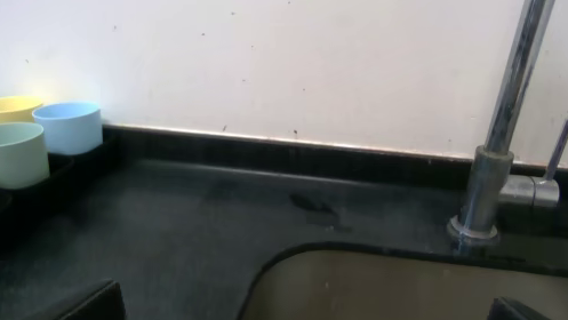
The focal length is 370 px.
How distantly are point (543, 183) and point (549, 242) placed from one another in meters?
0.08

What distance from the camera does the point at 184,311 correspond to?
0.30m

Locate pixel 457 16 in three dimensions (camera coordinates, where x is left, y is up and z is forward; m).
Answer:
(-0.204, 0.168, 0.433)

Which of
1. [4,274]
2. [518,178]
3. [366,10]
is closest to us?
[4,274]

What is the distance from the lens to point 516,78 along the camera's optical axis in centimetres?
33.6

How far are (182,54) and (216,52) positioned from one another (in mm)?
48

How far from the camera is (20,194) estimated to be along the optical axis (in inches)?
15.02

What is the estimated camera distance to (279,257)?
1.202 ft

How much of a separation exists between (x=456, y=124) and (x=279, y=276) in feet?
1.00

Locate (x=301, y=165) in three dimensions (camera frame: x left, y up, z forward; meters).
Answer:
(-0.024, -0.008, 0.516)

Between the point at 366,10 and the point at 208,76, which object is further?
the point at 208,76

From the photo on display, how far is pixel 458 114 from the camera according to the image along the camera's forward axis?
0.47m

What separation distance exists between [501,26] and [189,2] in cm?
37.9

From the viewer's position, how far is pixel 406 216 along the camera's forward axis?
439 mm

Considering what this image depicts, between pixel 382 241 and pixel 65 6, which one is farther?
pixel 65 6

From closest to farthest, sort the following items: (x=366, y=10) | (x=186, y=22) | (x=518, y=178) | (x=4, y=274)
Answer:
(x=4, y=274) → (x=518, y=178) → (x=366, y=10) → (x=186, y=22)

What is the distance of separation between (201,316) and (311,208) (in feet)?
0.64

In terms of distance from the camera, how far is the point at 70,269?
0.34 metres

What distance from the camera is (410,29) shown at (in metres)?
0.45

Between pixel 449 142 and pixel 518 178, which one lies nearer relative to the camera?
pixel 518 178

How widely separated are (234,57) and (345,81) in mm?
148

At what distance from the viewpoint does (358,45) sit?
0.47 m

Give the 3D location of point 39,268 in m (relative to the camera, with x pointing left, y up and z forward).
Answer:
(0.220, -0.098, 0.343)
